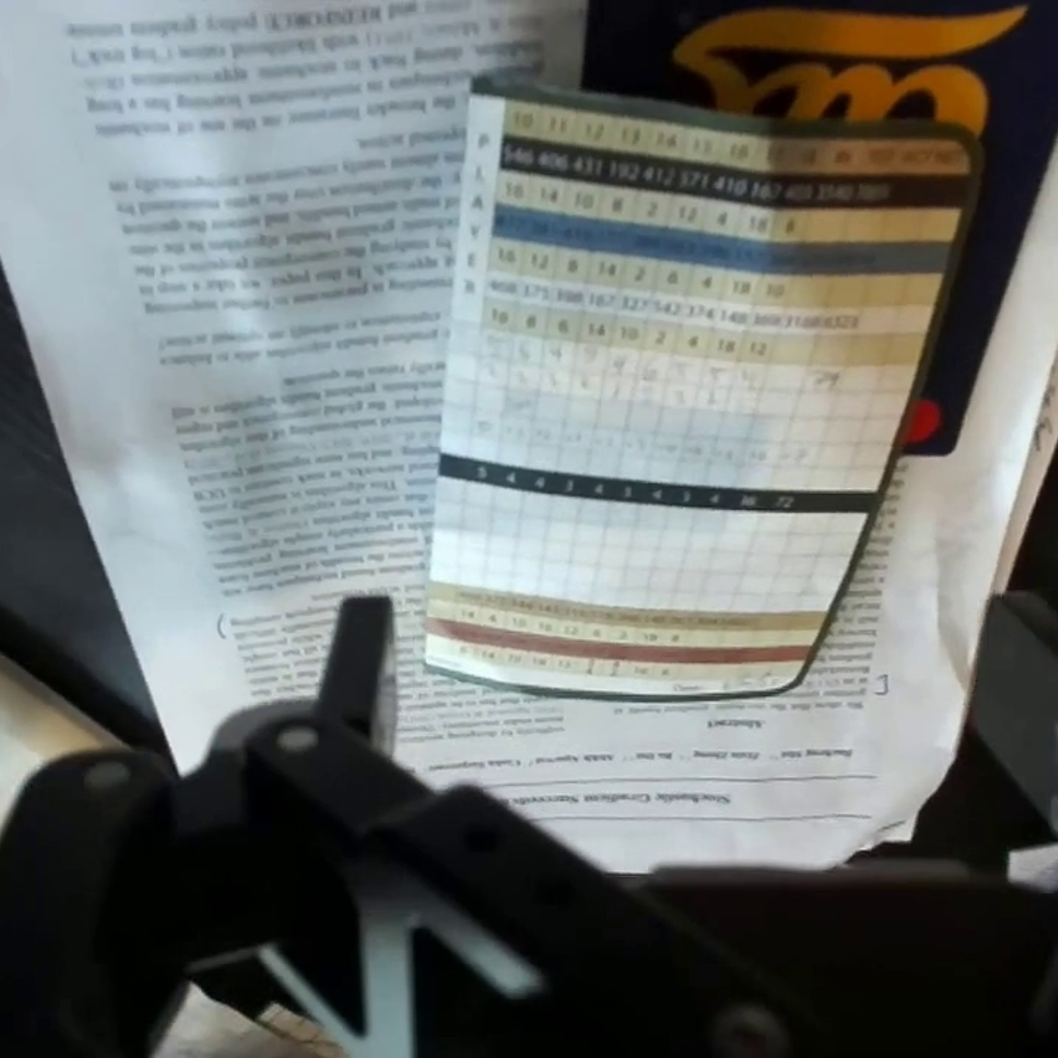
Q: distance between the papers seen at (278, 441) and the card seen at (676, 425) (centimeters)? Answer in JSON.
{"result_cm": 8.8}
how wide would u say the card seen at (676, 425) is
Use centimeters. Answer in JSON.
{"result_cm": 9.8}
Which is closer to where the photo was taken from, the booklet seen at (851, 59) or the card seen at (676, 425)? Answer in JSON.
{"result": "booklet"}
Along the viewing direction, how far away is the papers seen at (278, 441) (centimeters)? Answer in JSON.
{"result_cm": 24.1}
